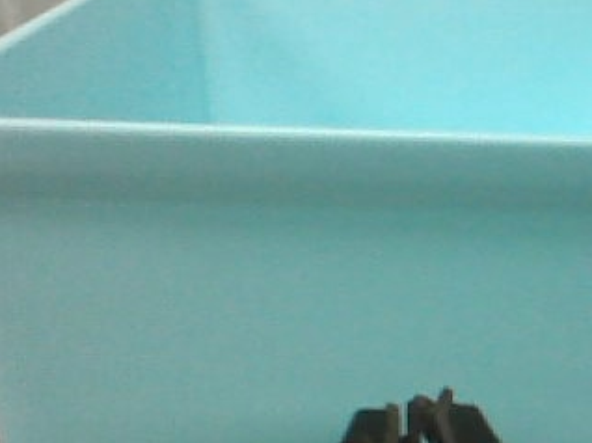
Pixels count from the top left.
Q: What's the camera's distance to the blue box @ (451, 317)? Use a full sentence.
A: The camera depth at the blue box @ (451, 317) is 189 millimeters.
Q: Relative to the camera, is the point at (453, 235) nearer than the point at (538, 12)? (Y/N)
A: Y
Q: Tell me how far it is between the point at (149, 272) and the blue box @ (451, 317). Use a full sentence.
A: The distance from the point at (149, 272) to the blue box @ (451, 317) is 62 millimeters.
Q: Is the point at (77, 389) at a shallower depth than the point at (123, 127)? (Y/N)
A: N
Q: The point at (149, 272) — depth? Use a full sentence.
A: Seen from the camera, the point at (149, 272) lies at a depth of 190 millimeters.
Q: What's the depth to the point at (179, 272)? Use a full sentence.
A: The photo places the point at (179, 272) at a depth of 189 millimeters.
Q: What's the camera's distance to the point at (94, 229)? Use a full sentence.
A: The estimated depth of the point at (94, 229) from the camera is 186 millimeters.
